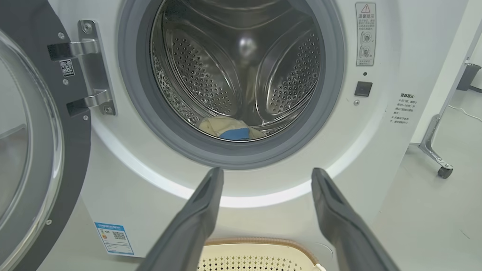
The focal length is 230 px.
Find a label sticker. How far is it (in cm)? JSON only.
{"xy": [365, 7], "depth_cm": 30.0}
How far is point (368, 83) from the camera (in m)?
0.349
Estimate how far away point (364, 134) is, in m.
0.381
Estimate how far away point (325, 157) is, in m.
0.415
